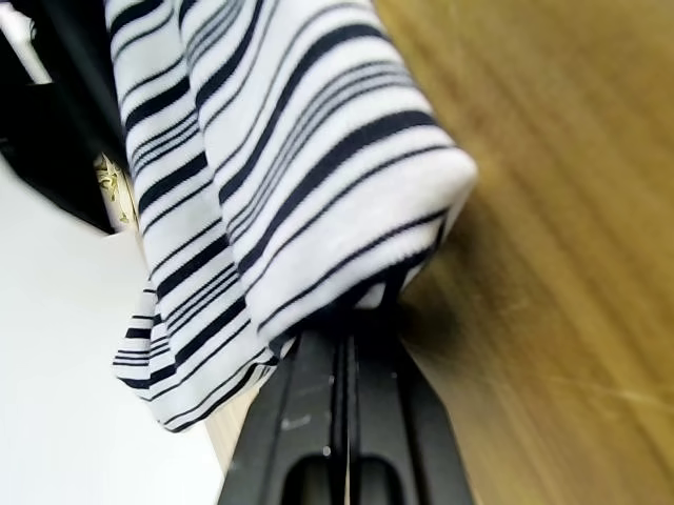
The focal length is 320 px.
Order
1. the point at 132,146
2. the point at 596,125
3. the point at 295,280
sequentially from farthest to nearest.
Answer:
1. the point at 132,146
2. the point at 295,280
3. the point at 596,125

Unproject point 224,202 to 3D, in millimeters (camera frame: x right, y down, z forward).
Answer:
(-33, -21, 90)

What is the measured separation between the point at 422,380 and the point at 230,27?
9.6 cm

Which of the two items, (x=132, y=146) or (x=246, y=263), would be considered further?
(x=132, y=146)

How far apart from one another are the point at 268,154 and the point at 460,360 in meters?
0.07

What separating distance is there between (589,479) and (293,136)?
0.09m

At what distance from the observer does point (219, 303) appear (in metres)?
0.12

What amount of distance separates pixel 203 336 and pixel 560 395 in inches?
4.30

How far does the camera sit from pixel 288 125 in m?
0.07

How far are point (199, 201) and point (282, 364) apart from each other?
7.5cm

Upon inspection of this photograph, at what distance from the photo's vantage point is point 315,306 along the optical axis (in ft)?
0.23

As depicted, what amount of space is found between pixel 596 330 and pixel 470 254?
0.98 inches

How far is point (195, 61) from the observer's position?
9.2cm

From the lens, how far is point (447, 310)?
7.7cm

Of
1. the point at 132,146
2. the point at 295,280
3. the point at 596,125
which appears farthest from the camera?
the point at 132,146

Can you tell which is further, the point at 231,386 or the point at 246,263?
the point at 231,386

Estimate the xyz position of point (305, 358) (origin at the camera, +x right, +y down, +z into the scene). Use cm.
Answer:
(-0.8, 1.8, 6.8)

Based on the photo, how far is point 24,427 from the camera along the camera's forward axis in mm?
565

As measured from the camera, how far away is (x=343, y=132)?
60mm

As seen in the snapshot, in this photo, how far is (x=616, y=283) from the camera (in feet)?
0.16

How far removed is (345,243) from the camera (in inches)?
2.49

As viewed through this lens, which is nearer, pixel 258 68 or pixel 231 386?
pixel 258 68

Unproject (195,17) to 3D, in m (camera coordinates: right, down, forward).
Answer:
(-0.040, -0.071, 0.087)
